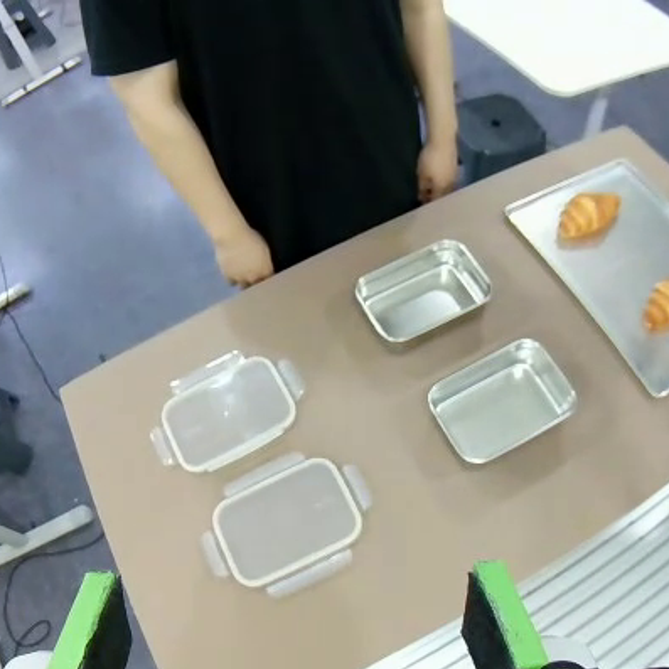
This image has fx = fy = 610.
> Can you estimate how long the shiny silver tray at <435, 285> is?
18.8 cm
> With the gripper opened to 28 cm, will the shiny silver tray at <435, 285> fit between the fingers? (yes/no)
yes
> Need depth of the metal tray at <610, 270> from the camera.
89.4 cm
